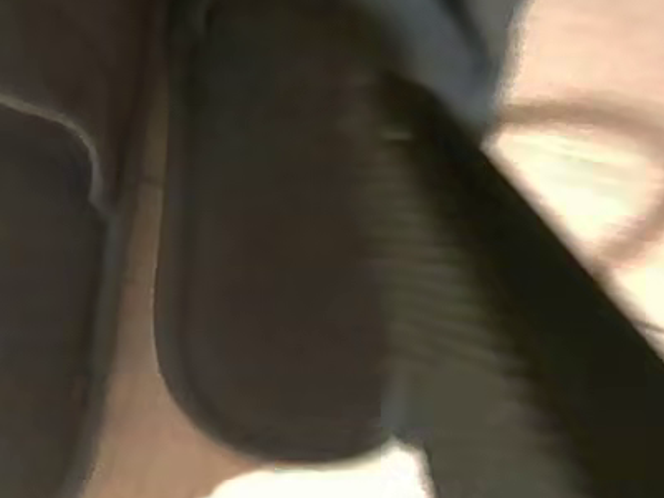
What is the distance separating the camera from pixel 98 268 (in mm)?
279

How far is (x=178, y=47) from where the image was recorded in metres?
0.28

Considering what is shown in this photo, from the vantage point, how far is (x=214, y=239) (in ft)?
0.92

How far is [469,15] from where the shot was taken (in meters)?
0.30

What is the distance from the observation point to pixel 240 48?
0.27 m

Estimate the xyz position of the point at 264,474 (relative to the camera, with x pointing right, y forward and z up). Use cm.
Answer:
(-2.1, 32.8, -6.6)

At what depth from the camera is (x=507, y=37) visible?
315mm

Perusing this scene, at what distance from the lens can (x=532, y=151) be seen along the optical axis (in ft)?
1.08

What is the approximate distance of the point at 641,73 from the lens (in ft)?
1.09

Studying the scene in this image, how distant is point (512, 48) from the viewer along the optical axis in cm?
32.1
